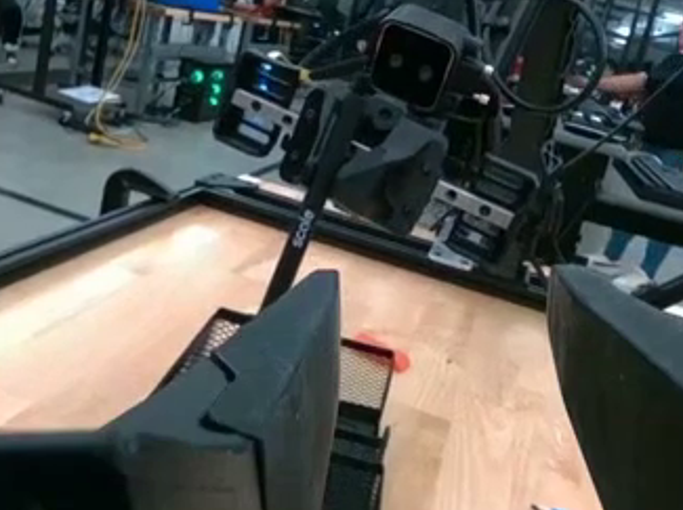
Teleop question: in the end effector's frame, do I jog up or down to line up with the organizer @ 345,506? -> The gripper should go down.
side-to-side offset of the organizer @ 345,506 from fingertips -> 30 millimeters left, roughly.
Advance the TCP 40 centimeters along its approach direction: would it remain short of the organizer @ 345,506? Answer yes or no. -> No.
